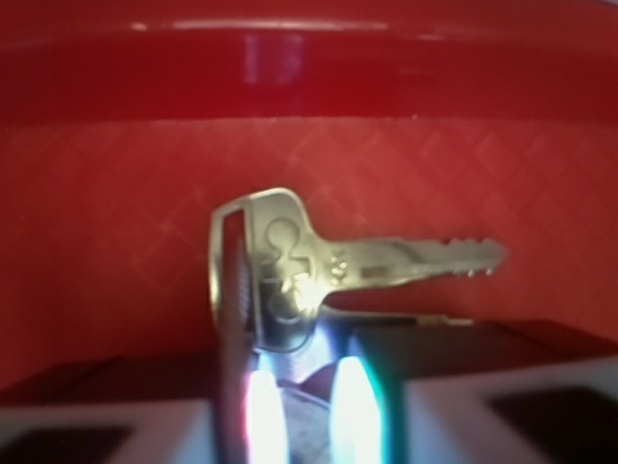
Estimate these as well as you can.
I need to know: is the silver key @ 347,267 over 100mm from the camera?
Answer: No
How far is the spot at 390,153 from the silver key @ 347,267?
Answer: 22mm
Distance of the spot at 212,150 from camera < 50mm?
Answer: No
Give me the range from the camera to the spot at 102,219.
Answer: 63mm
What depth does the camera see the spot at 593,187 at?
Answer: 76mm
Distance of the spot at 531,138 from the lens?
Answer: 73mm
How long would a straight line from the spot at 345,173 to the spot at 593,187 be?
Answer: 54mm
How much is the distance from the spot at 212,150 to the spot at 531,138?
Answer: 62mm
